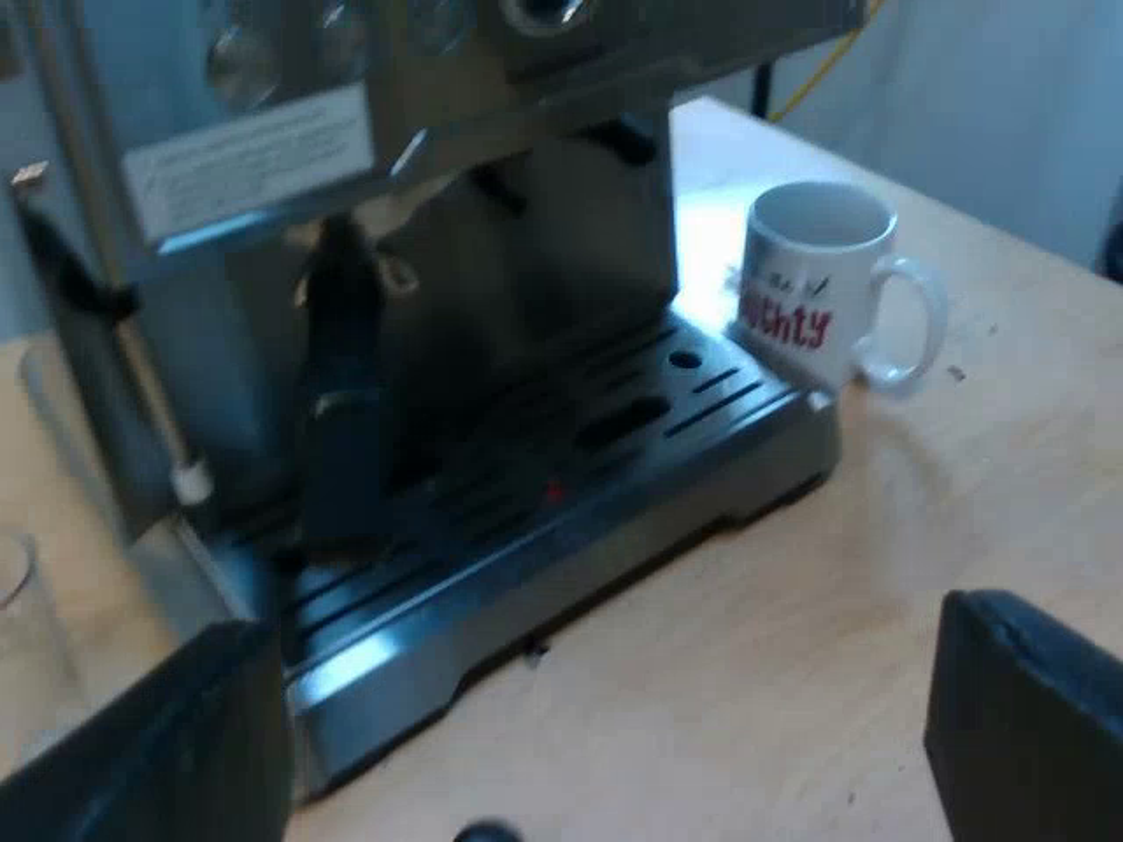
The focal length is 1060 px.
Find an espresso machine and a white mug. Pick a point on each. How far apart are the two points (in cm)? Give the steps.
Espresso machine: at (379, 393), depth ≈ 30.1 cm
White mug: at (820, 262), depth ≈ 55.9 cm
Difference across the image ≈ 20.1 cm
Depth difference = 55.9 − 30.1 = 25.8 cm
Straight-line distance = √(difference across the image² + depth difference²) = √(20.1² + 25.8²) = 32.7 cm
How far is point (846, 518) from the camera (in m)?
0.54
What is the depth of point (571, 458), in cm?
49.0
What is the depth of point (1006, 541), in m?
0.53
